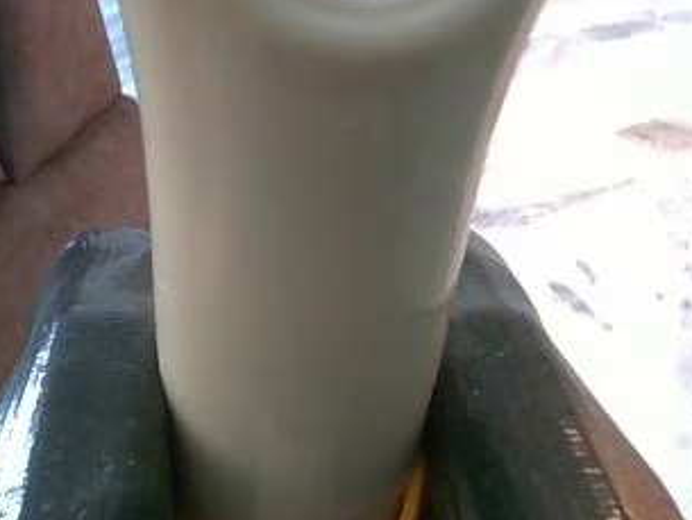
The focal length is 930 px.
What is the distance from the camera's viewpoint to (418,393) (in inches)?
2.56

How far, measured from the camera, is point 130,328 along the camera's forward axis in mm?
67

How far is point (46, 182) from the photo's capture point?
86.7cm

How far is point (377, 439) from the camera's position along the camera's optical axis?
65 mm

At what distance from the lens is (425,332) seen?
0.063m

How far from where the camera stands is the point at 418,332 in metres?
0.062

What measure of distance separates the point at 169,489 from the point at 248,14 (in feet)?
0.118

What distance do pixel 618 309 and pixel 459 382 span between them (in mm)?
1313

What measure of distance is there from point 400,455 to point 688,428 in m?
1.164

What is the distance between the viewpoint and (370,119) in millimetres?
75

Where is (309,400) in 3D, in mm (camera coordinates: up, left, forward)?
(-9, 2, 61)

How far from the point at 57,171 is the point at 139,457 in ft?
2.844

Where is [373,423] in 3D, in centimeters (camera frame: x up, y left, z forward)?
(-1.1, -0.2, 6.4)

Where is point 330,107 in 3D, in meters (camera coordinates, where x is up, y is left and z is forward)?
(0.012, 0.001, 0.074)

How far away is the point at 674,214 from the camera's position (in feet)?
4.926

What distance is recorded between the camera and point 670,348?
1264mm
